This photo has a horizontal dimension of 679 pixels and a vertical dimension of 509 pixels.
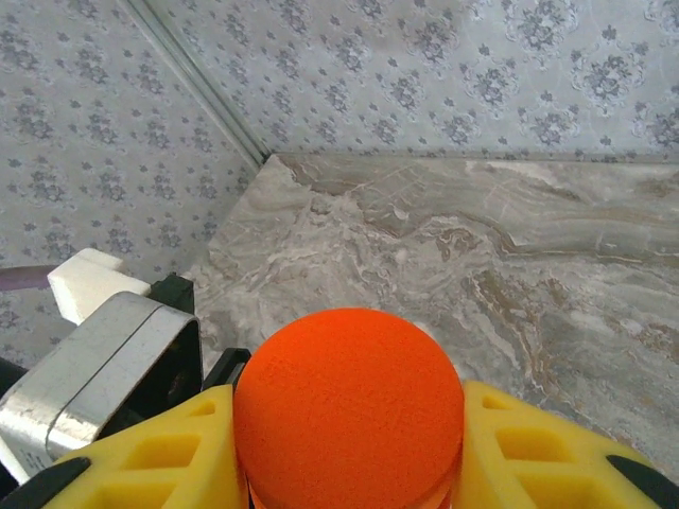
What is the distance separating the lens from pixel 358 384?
0.083 meters

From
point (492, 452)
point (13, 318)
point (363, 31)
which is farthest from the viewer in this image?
point (13, 318)

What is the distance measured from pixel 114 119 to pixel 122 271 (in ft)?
2.025

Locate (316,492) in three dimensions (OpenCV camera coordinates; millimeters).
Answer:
(-4, 40, 69)

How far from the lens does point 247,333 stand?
561 millimetres

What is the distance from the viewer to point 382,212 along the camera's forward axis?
582 millimetres

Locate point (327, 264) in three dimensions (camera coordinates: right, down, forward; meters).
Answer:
(-0.019, 0.013, 0.571)

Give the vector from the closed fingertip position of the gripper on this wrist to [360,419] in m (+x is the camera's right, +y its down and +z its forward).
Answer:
(0.003, -0.005, -0.016)

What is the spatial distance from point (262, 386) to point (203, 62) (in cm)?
74.2

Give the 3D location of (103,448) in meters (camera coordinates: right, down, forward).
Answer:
(-0.039, 0.032, 0.067)

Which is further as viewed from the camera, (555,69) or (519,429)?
(555,69)

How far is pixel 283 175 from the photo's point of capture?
74.5 cm

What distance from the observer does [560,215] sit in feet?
1.501

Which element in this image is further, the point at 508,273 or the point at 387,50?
the point at 387,50

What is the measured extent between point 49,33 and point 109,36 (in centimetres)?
7.9

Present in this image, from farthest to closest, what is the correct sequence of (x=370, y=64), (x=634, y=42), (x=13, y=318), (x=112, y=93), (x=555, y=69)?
(x=112, y=93) → (x=13, y=318) → (x=370, y=64) → (x=555, y=69) → (x=634, y=42)

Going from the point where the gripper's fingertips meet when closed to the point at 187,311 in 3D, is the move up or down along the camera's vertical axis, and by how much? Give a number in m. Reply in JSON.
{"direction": "up", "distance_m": 0.018}

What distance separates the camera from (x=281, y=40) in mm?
577

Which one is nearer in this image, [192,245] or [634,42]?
[634,42]

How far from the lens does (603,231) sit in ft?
1.394

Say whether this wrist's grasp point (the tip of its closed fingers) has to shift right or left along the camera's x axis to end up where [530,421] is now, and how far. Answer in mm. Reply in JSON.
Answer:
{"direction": "right", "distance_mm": 33}

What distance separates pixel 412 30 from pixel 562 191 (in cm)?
25.3

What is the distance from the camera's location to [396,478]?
7.0 centimetres

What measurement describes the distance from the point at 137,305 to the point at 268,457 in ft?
0.184

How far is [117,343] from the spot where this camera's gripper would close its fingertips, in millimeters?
55

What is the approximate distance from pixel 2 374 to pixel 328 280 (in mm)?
415

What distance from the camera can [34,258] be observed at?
0.582 m
